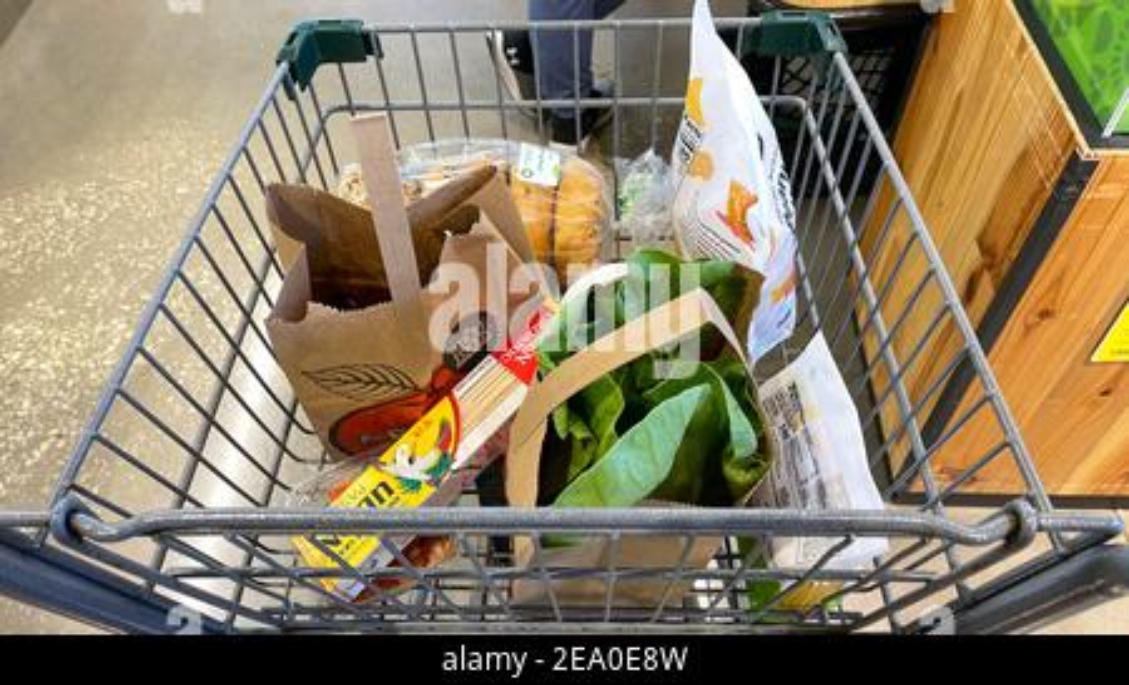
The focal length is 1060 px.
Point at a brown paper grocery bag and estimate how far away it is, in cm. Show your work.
Position in the image: (392, 262)
Opposite edges: (319, 432), (487, 169)
Size in pixels = √((487 − 319)² + (432 − 169)²) = 312 px
Real size ≈ 25.6 cm
Distance = focal length × real size ÷ size in pixels = 1060 × 25.6 ÷ 312 = 87.0 cm
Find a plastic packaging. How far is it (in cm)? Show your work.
Position in the image: (533, 184)
Opposite edges: (347, 166), (608, 222)
Size in pixels = √((608 − 347)² + (222 − 166)²) = 267 px
Real size ≈ 26.3 cm
Distance = focal length × real size ÷ size in pixels = 1060 × 26.3 ÷ 267 = 104.4 cm
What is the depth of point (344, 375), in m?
0.865
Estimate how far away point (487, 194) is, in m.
0.880
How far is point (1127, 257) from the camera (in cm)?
111.6
